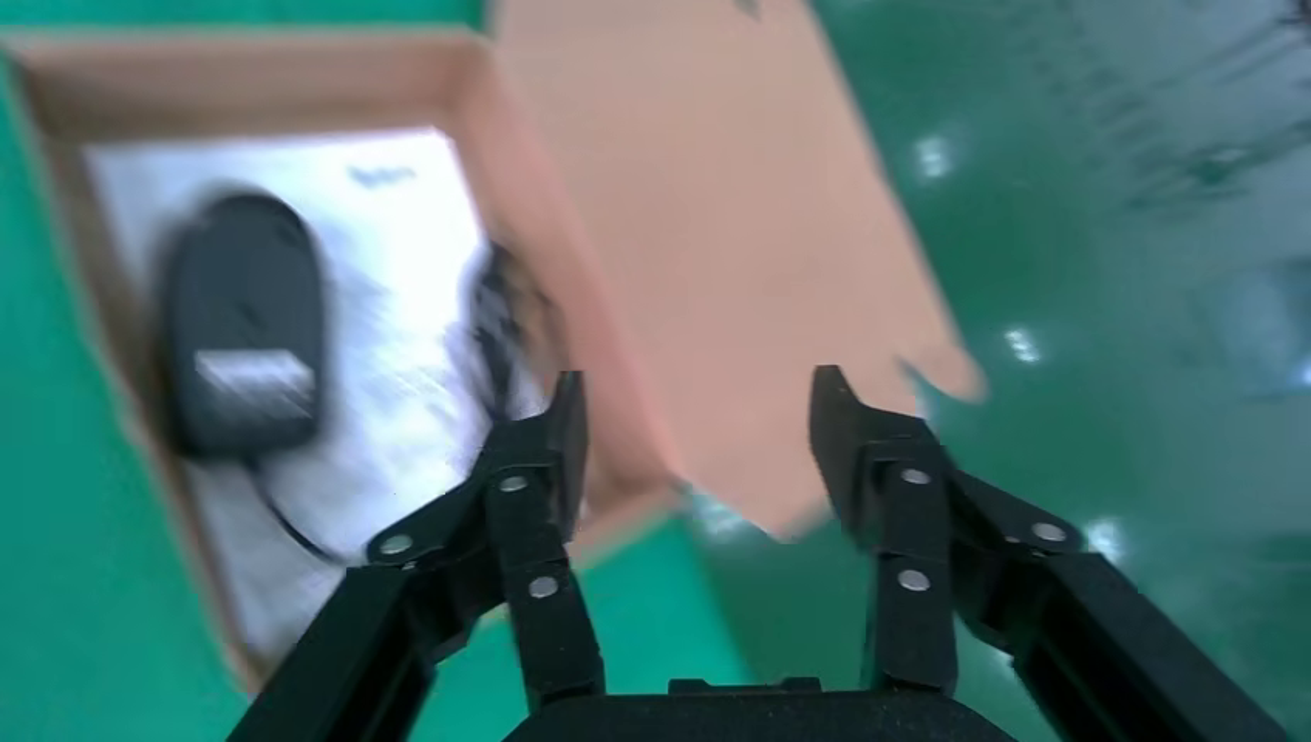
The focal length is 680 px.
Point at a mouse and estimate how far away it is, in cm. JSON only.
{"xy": [249, 342], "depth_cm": 26.9}
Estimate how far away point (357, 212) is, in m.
0.328
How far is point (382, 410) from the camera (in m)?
0.307
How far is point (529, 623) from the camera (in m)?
0.085
